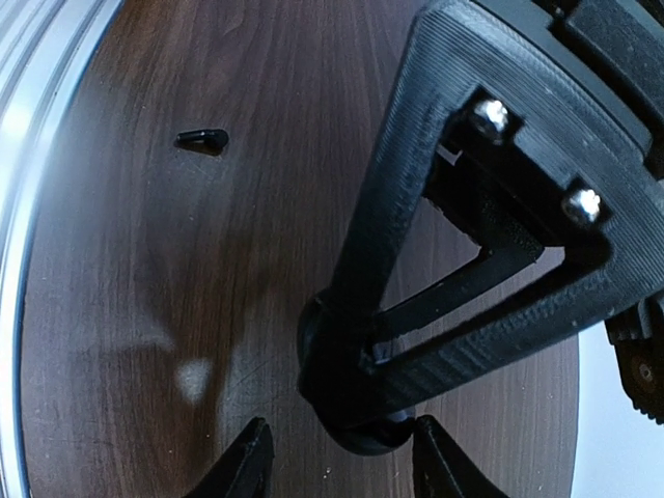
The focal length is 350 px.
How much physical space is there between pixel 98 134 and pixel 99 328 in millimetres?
110

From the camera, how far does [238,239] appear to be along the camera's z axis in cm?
20.6

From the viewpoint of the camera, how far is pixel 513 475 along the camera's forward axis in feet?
1.054

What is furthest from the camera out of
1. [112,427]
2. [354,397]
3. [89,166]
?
[89,166]

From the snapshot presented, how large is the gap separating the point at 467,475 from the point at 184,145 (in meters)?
0.213

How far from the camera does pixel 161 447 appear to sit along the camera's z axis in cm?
15.1

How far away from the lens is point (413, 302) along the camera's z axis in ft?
0.385

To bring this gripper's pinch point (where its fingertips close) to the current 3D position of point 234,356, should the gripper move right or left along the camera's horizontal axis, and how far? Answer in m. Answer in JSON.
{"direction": "left", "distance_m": 0.060}

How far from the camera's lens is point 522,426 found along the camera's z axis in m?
0.346

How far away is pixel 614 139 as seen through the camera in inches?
1.55

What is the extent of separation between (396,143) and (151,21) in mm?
249

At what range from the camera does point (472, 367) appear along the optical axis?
0.058m

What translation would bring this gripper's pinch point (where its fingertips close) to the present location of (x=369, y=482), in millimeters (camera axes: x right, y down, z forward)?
(23, 119, 126)

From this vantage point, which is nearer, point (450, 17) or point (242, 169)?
point (450, 17)

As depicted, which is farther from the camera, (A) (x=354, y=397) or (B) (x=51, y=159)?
(B) (x=51, y=159)

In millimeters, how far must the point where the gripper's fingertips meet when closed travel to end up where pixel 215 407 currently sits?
113

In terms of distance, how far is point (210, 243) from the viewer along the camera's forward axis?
0.195m

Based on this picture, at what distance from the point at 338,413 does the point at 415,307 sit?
58 mm

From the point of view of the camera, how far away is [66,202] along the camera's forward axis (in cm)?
15.0

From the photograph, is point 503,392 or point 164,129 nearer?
point 164,129

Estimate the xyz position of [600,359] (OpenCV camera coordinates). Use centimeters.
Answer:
(46.2, 19.7, 47.5)

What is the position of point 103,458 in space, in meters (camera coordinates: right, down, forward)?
(-0.122, 0.110, 0.132)

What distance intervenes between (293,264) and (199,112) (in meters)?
0.117

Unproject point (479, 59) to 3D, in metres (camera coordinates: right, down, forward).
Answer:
(0.021, -0.028, 0.044)

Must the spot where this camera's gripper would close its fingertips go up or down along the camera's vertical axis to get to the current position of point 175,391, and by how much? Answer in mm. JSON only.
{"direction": "down", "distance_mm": 23}

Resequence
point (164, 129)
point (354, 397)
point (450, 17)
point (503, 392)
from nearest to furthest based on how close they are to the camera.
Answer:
point (450, 17), point (354, 397), point (164, 129), point (503, 392)

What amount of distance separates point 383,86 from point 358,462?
1.071ft
